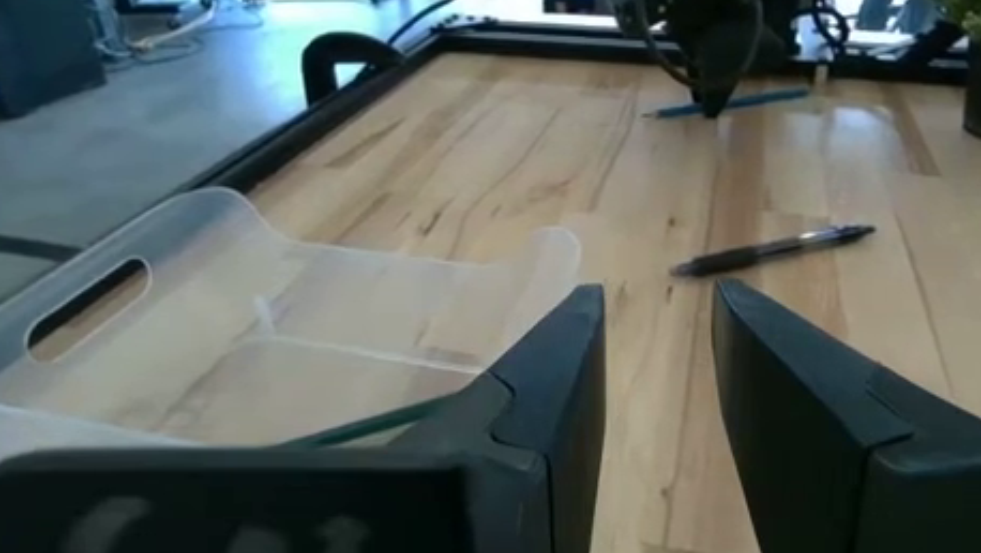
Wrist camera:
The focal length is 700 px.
Along the tool axis, the black pen sits beyond the tool tip by 27.6 cm.
In the photo, the black pen is found to the right of the gripper.
